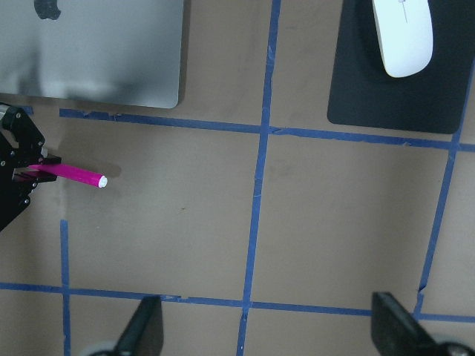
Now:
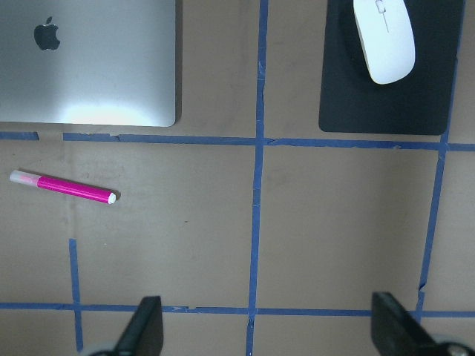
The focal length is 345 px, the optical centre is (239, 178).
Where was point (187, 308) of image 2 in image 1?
[179, 297]
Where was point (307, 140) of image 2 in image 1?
[314, 131]
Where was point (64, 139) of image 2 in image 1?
[61, 115]
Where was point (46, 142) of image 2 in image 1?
[41, 117]
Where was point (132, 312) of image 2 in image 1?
[122, 299]
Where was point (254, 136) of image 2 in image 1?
[259, 123]
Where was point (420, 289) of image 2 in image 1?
[420, 291]
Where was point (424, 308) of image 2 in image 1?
[422, 311]
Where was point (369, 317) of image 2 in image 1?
[368, 317]
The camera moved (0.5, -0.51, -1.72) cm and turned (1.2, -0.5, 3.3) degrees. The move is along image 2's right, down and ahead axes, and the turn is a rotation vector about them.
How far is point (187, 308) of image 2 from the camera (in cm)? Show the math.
Same point in image 1: (179, 297)
Lens distortion: small
Corrected for the turn = (179, 297) rotated by (-1.2, 0.5, -3.3) degrees = (189, 308)
Shift in x = 189 − 187 = 2 px, too small to triangulate
Depth by eye ≈ 48.6 cm
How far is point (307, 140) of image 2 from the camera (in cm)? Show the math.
Same point in image 1: (314, 131)
Lens distortion: small
Corrected for the turn = (314, 131) rotated by (-1.2, 0.5, -3.3) degrees = (314, 134)
Shift in x = 314 − 307 = 7 px, too small to triangulate
Depth by eye ≈ 44.1 cm
